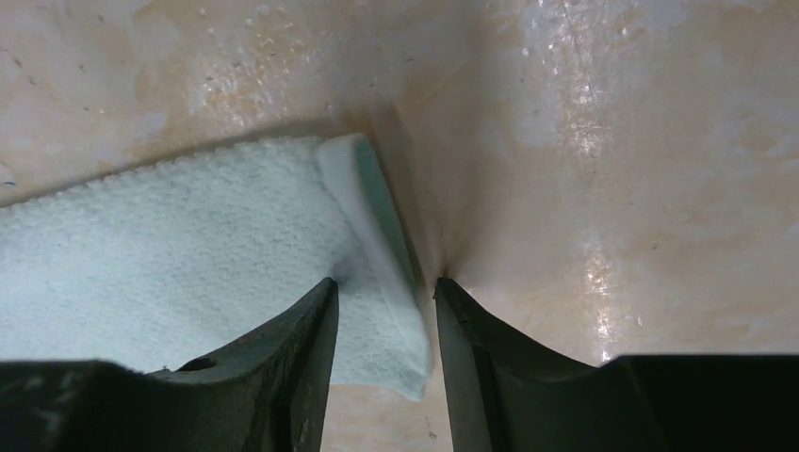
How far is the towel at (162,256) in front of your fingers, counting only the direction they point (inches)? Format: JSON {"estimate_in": 0.5}
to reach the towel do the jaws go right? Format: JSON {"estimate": false}
